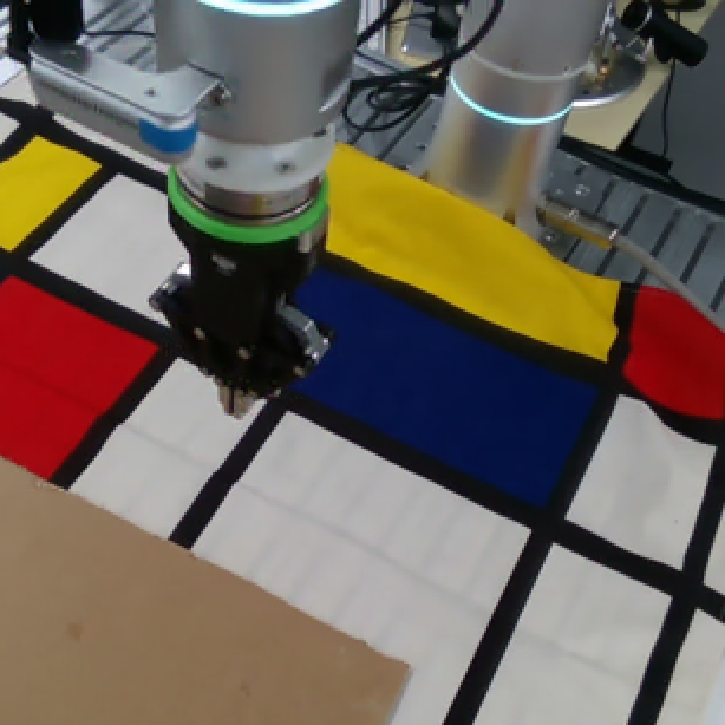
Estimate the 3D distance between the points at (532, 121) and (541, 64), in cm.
6.2
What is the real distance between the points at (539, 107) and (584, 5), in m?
0.105
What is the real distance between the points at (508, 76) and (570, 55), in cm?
5.7
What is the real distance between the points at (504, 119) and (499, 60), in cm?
6.0
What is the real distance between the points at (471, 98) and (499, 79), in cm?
4.1
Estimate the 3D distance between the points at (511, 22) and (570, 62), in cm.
6.9
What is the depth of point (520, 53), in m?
0.960
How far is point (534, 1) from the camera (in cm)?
92.5
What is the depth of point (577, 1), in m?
0.919
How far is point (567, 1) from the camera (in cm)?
91.9
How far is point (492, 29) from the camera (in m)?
0.962
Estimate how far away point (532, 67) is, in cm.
96.8
